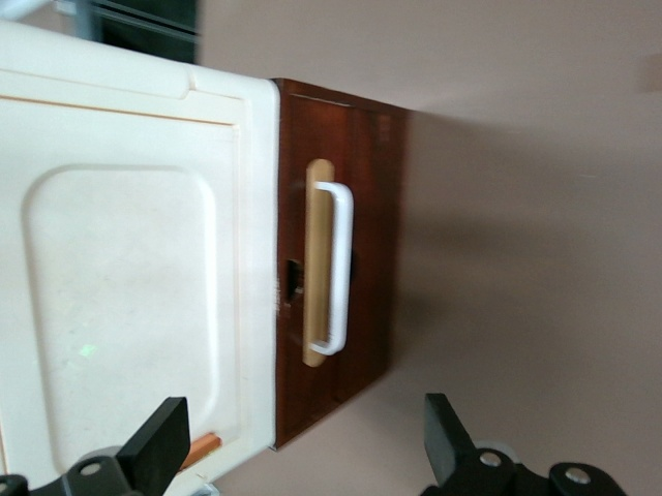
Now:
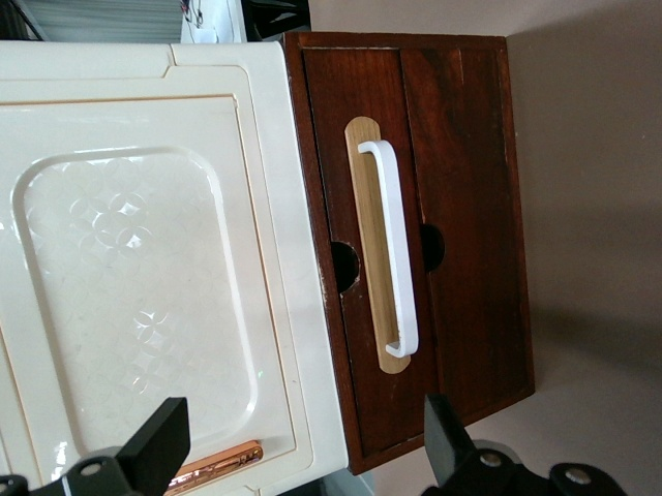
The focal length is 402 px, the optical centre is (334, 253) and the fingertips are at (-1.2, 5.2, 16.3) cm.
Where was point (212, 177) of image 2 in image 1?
[209, 198]
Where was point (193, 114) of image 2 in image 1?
[202, 138]
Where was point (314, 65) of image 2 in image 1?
[297, 110]
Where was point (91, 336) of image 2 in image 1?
[80, 349]
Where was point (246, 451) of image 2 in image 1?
[209, 443]
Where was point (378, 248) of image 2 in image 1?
[318, 266]
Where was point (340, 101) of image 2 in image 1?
[309, 144]
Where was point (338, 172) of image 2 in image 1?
[299, 202]
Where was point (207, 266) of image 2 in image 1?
[192, 279]
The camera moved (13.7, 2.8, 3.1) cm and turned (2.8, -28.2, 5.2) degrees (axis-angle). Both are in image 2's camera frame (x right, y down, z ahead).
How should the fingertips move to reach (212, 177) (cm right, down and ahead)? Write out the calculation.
Same point in image 1: (209, 198)
Lens distortion: small
Corrected for the turn = (209, 198) rotated by (-2.8, 28.2, -5.2) degrees = (408, 222)
Shift in x = 408 − 212 = 196 px
Pixels from centre = 408 − 334 = 74 px
Depth = (focal length × move right − pixels from centre × move ahead) ÷ shift = (402 × 13.7 − 74 × 3.1) ÷ 196 = (5507.4 − 229.4) ÷ 196 = 5278 ÷ 196 = 26.9 cm
Right of the camera = (x − centre x) × depth ÷ focal length = (212 − 334) × 26.9 ÷ 402 = -8.2 cm
Down from the camera = (y − centre y) × depth ÷ focal length = (177 − 253) × 26.9 ÷ 402 = -5.1 cm
Offset = (right, down, depth) − fingertips = (-8.2, -5.1, 26.9) − (-1.2, 5.2, 16.3) = (-7.0, -10.3, 10.6) cm
Is that point where the fingertips would close? no
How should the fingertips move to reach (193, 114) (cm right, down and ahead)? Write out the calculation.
Same point in image 1: (202, 138)
Lens distortion: small
Corrected for the turn = (202, 138) rotated by (-2.8, 28.2, -5.2) degrees = (397, 166)
Shift in x = 397 − 193 = 204 px
Pixels from centre = 397 − 334 = 63 px
Depth = (focal length × move right − pixels from centre × move ahead) ÷ shift = (402 × 13.7 − 63 × 3.1) ÷ 204 = (5507.4 − 195.3) ÷ 204 = 5312.1 ÷ 204 = 26.0 cm
Right of the camera = (x − centre x) × depth ÷ focal length = (193 − 334) × 26.0 ÷ 402 = -9.1 cm
Down from the camera = (y − centre y) × depth ÷ focal length = (114 − 253) × 26.0 ÷ 402 = -9.0 cm
Offset = (right, down, depth) − fingertips = (-9.1, -9.0, 26.0) − (-1.2, 5.2, 16.3) = (-7.9, -14.2, 9.7) cm
Is that point where the fingertips would close? no
